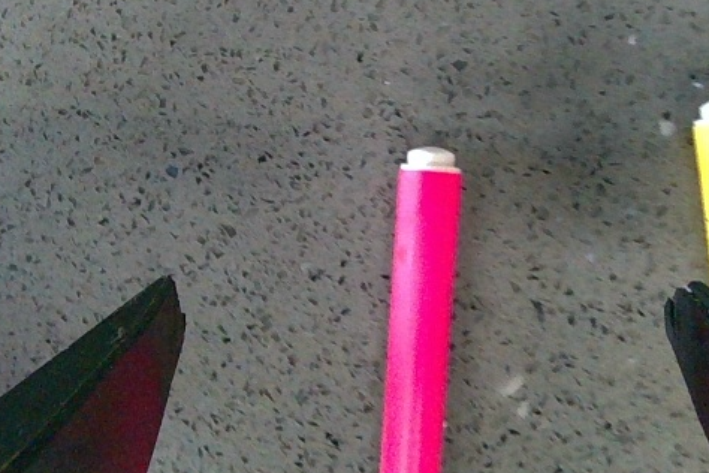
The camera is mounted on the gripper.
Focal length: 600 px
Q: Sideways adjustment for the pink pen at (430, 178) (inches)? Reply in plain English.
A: Should be 0.3 inches to the right.
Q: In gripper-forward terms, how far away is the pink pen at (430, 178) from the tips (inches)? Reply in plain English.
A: About 1.9 inches, forward only.
